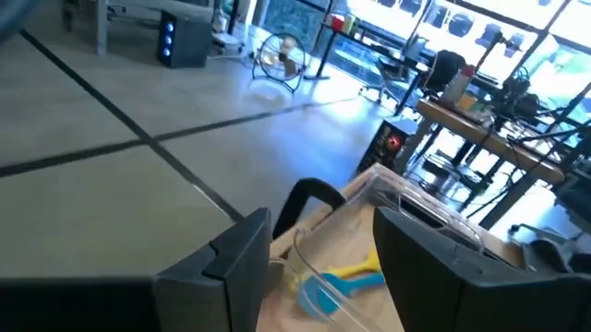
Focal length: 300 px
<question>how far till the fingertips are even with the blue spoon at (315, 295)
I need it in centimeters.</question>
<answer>About 17.8 cm</answer>
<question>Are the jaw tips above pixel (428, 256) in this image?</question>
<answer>Yes</answer>
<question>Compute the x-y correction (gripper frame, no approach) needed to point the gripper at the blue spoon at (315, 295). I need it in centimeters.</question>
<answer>1.0 cm right; 20.0 cm down</answer>
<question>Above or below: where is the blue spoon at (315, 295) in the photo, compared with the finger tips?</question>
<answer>Below</answer>
